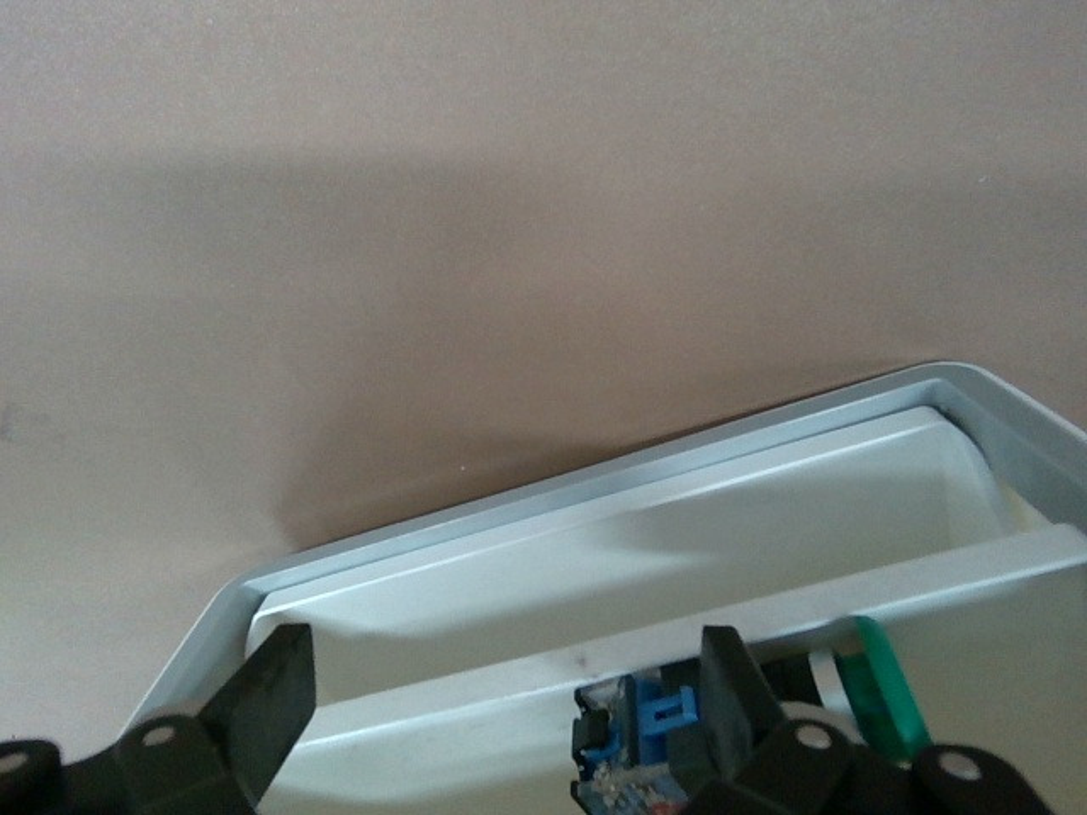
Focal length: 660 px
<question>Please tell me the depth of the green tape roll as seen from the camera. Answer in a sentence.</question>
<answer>It's roughly 13.8 cm from the lens.</answer>
